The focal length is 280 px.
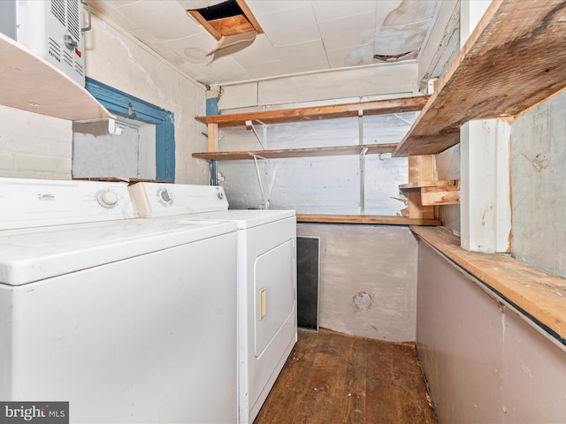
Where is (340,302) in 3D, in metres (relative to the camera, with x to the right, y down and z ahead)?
(0.47, 0.73, 2.26)

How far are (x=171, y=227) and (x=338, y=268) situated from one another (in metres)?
1.60

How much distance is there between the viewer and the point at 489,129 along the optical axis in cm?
93

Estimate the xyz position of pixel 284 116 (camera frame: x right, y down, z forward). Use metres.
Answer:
(0.01, -0.77, 2.23)

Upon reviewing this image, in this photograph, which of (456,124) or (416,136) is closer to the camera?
(456,124)

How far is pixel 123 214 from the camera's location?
128 cm

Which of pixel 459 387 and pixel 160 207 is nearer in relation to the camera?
pixel 459 387

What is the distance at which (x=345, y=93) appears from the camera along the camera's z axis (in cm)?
233

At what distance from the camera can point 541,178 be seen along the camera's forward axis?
74 centimetres

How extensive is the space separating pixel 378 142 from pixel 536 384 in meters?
1.92

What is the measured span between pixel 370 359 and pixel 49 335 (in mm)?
1929

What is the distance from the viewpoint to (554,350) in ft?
1.80

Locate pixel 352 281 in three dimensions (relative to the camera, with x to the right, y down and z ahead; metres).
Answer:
(0.55, 0.55, 2.23)

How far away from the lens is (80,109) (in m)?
1.35

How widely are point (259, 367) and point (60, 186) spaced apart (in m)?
1.19

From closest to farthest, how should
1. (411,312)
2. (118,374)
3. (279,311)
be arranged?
1. (118,374)
2. (279,311)
3. (411,312)

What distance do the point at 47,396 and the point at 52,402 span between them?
0.02m

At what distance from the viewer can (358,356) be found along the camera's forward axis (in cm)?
196

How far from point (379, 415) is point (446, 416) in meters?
0.33

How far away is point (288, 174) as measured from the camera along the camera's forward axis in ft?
8.16

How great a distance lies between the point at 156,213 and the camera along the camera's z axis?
1377 millimetres

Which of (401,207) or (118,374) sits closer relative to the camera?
(118,374)

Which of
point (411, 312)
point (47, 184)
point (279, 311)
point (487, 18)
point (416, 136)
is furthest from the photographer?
point (411, 312)
